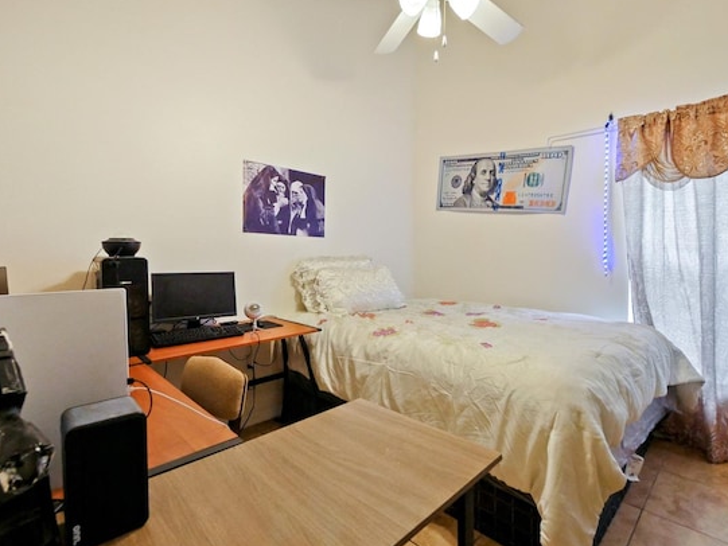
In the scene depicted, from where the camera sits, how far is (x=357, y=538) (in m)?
0.64

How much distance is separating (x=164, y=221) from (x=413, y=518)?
2.07 metres

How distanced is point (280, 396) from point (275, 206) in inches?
52.8

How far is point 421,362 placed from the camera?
1.79 m

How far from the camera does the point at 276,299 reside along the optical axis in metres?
2.72

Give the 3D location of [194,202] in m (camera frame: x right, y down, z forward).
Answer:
(-0.99, -0.42, 2.31)

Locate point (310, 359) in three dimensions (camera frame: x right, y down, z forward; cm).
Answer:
(-31, 51, 230)

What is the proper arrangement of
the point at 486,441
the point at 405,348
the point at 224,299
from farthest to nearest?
the point at 224,299
the point at 405,348
the point at 486,441

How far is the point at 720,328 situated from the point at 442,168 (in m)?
2.28

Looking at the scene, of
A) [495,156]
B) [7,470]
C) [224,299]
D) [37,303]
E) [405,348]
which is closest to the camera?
[7,470]

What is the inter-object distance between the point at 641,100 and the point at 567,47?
0.69 meters

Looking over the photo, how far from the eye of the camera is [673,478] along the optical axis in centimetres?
196

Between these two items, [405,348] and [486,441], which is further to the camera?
[405,348]

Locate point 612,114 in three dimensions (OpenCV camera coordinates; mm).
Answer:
(1676, -1062, 2524)

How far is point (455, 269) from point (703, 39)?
7.12ft

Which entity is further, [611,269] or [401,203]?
[401,203]

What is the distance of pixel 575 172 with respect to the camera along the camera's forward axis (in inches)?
107

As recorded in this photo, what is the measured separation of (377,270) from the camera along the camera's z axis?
2945mm

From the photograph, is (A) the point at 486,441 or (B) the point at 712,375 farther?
(B) the point at 712,375

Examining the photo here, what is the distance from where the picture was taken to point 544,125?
286 cm

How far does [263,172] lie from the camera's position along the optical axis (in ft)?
8.54

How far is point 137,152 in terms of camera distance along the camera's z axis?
2.09 m

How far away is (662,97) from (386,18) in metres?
2.19
